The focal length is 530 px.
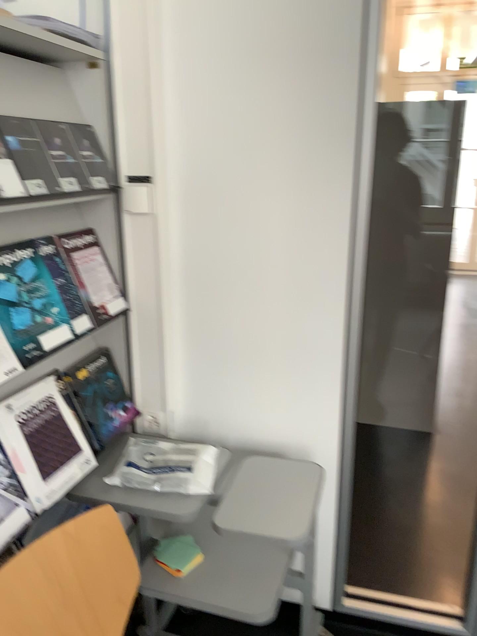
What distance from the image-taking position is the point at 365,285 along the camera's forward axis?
1.54m

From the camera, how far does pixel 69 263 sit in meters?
1.41

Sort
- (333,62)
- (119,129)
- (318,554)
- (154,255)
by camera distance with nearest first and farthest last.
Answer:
(333,62) < (119,129) < (154,255) < (318,554)

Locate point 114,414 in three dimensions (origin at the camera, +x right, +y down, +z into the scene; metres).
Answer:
(-0.38, 0.32, 1.63)

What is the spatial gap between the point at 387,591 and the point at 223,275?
1383 millimetres

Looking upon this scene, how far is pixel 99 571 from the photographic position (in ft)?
3.98

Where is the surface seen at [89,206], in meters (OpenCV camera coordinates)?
(-0.43, -0.31, 1.54)

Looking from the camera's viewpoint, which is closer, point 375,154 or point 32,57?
point 32,57

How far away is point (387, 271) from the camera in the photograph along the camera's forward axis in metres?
3.04

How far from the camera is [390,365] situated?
10.4 feet

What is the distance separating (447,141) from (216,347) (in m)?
1.89

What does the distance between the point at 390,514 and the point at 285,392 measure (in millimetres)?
1216

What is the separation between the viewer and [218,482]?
149 cm

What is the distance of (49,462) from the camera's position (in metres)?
1.31

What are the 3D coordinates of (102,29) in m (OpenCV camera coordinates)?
(-0.39, -0.81, 1.52)

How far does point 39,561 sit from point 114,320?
76 cm

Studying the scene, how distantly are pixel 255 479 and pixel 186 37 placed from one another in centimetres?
127

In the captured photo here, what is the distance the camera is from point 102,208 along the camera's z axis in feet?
5.18

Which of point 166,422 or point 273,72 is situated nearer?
point 273,72

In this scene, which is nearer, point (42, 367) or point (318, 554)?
point (42, 367)

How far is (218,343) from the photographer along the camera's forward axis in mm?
1708

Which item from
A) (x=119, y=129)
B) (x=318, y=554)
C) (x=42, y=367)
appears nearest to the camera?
(x=42, y=367)

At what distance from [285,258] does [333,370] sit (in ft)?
1.22
